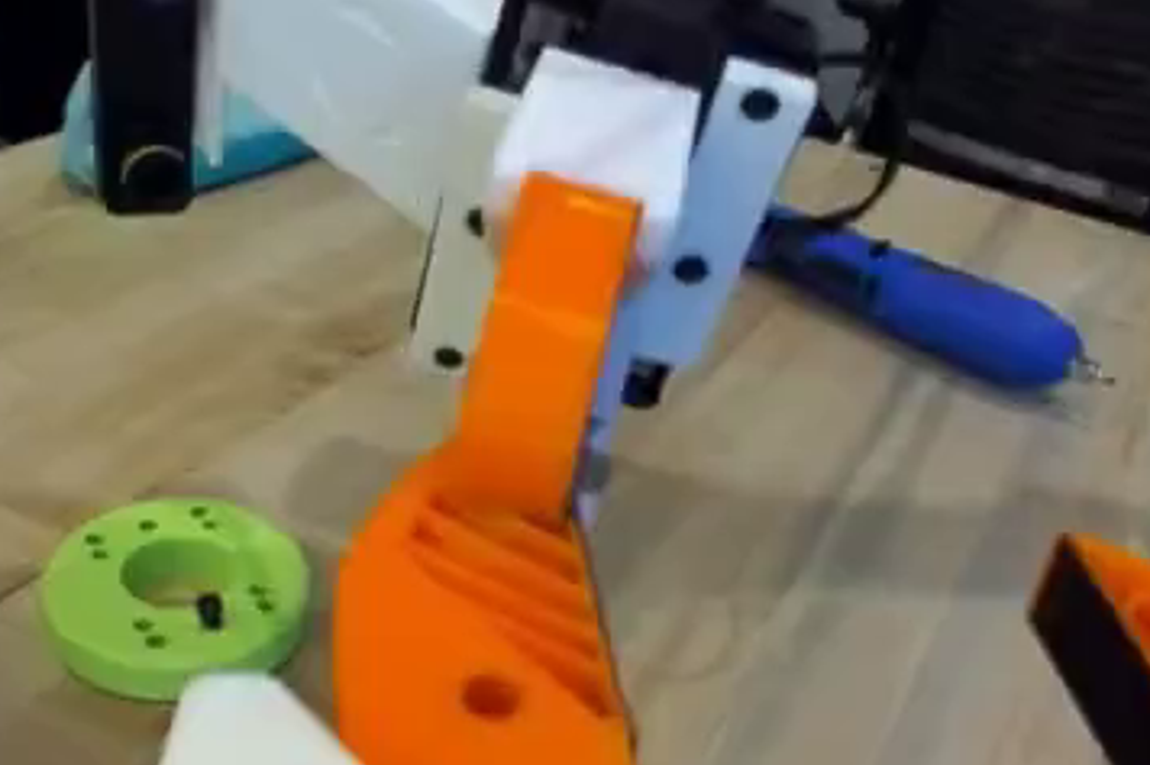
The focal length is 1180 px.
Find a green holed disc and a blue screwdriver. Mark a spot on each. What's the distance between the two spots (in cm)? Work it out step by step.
Green holed disc: at (176, 582), depth ~ 41.7 cm
Blue screwdriver: at (928, 305), depth ~ 61.4 cm
Gap in the image plane ~ 36.7 cm
Depth gap = 61.4 - 41.7 = 19.7 cm
Total distance = sqrt(gap in the image plane**2 + depth gap**2) = sqrt(36.7**2 + 19.7**2) = 41.7 cm
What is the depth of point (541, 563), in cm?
15.2
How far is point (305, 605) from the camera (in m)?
0.397
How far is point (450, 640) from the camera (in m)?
0.131
